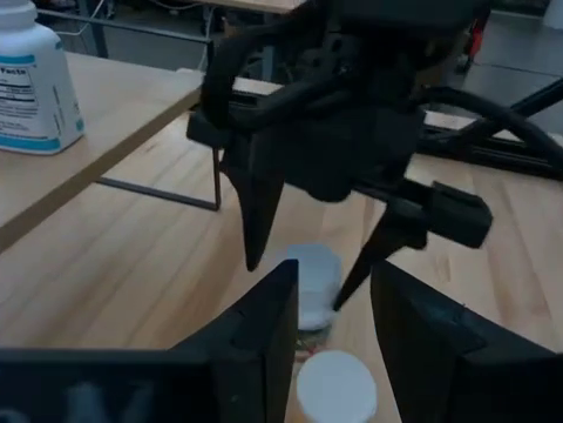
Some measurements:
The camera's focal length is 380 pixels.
<question>The arm nudges the white cap at (336, 387) directly toward the white bottle at (0, 52). In which image direction does the white cap at (336, 387) move, left or right?</question>
<answer>Left</answer>
<question>If you subtract the horizontal image position of the white bottle at (0, 52) from that of the white cap at (336, 387), measured from the left edge, is the result positive?</question>
<answer>Yes</answer>
<question>Reading the image from its top edge downward, does the white cap at (336, 387) come after the white bottle at (0, 52)?</question>
<answer>Yes</answer>
